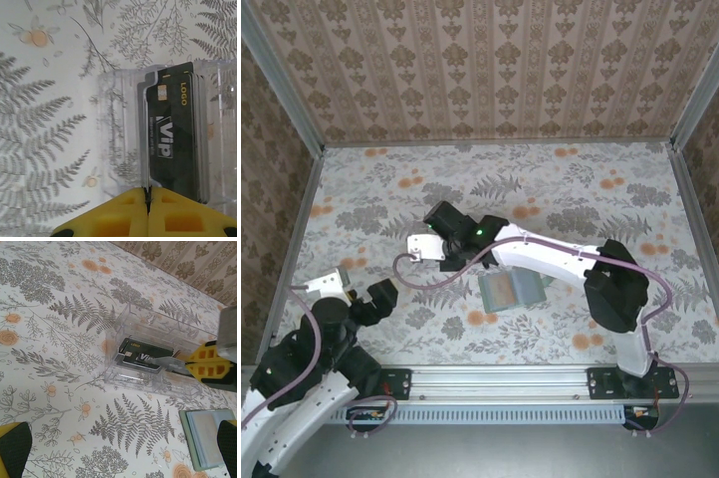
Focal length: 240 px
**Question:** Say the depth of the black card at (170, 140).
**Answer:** 0.172 meters

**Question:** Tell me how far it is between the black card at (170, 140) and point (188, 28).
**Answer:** 0.132 meters

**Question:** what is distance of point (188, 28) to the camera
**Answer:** 0.239 meters

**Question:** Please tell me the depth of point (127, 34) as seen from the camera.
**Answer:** 0.219 meters

